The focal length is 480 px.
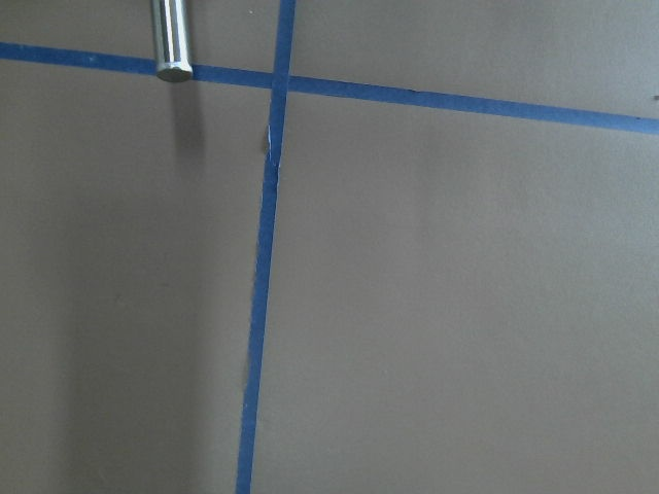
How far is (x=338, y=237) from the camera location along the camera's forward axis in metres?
0.315

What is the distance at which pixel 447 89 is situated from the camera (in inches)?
12.40

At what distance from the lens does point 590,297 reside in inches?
13.08

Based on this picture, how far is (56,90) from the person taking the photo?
0.295 meters

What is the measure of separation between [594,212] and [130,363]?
32.9 cm

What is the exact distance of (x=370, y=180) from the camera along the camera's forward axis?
1.032ft

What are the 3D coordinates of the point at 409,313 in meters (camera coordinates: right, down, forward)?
(0.053, 0.046, 0.322)

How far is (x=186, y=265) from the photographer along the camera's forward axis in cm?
30.9

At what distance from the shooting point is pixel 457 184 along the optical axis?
319mm

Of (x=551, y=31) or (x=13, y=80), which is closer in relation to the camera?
(x=13, y=80)

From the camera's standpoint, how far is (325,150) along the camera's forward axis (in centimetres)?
31.1

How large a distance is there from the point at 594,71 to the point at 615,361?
202 mm

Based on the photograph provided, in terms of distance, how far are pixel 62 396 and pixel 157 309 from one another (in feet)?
0.273

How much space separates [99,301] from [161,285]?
40mm

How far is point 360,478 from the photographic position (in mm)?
327

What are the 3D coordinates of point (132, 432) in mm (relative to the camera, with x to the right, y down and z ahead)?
(-130, 123, 312)

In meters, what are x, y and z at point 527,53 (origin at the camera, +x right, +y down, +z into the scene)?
(0.132, -0.129, 0.318)

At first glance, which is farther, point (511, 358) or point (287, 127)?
point (511, 358)

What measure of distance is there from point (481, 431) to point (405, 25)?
28.0 centimetres

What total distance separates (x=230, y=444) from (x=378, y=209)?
18.5 cm

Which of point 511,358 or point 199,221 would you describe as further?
point 511,358
